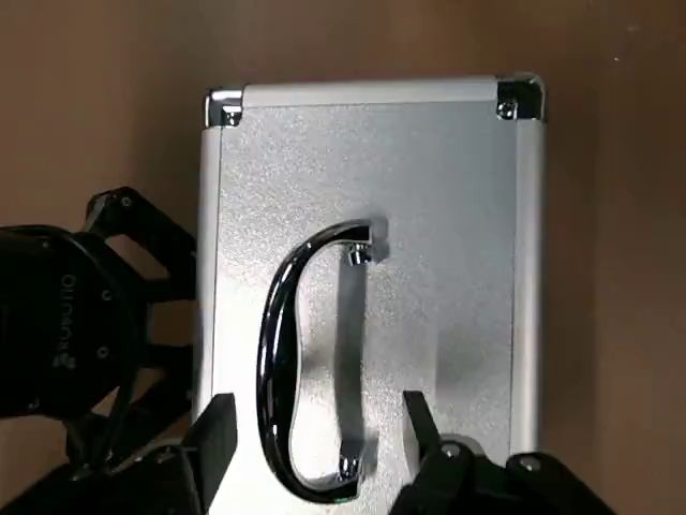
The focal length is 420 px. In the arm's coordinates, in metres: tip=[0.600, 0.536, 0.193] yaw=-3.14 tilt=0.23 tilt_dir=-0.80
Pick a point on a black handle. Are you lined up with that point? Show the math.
Black handle: at (279, 364)
Going straight down, the gripper lands at: (334, 387)
Gap right in the picture ~ -0.018 m
Gap up in the picture ~ 0.014 m
Picture right, in the arm's axes = (cos(yaw), sin(yaw)) = (cos(-3.14), sin(-3.14)) = (-1.000, -0.002)
Picture up, in the arm's axes = (-sin(yaw), cos(yaw)) = (0.002, -1.000)
Move = gap right * picture right + gap up * picture up = -0.018 * (-1.000, -0.002) + 0.014 * (0.002, -1.000) = (0.018, -0.014) m
New position = tip + move = (0.600, 0.536) + (0.018, -0.014) = (0.618, 0.522) m
Distance to move = sqrt(0.018**2 + (-0.014)**2) = 0.023 m
Lined up (within 0.02 m)? 0.023 >= 0.02, so no
